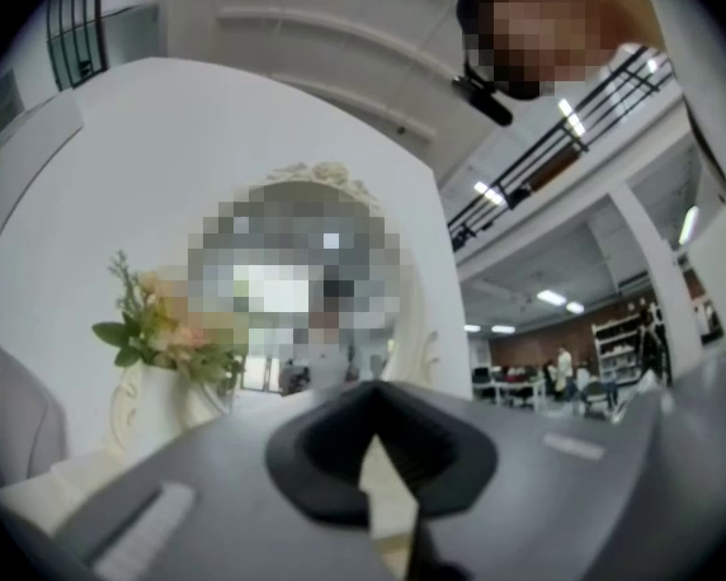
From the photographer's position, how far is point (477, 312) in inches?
177.49

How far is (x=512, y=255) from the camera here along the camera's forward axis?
6.607ft

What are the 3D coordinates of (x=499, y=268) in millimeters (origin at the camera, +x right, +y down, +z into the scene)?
(1925, -311, 2322)

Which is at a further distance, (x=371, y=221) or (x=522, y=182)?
(x=522, y=182)

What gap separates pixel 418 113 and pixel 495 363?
7.674 m

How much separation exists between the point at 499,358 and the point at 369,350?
7.201 m

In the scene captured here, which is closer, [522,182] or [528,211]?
[528,211]

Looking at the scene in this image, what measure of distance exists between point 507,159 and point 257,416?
622.2 cm

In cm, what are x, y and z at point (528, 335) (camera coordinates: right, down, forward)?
(537.5, 150.3, 490.7)

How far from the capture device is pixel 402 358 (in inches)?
14.52

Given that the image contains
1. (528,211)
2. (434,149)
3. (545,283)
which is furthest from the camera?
(434,149)

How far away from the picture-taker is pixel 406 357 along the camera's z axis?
0.365 m

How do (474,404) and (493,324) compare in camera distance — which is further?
(493,324)

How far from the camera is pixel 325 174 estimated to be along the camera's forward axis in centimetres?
44.8

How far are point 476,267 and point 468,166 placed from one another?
3.465 metres

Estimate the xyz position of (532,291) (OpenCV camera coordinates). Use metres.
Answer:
(3.682, 0.027, 3.297)

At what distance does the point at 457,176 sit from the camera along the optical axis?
4207 mm

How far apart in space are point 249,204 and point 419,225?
498 millimetres

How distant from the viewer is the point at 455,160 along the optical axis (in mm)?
3239

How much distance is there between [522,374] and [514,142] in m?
5.787

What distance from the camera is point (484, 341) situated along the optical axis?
566.3cm

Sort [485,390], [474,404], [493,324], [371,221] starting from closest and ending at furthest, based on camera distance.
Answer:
[474,404], [371,221], [485,390], [493,324]

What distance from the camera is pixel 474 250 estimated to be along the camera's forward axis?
248.1 cm
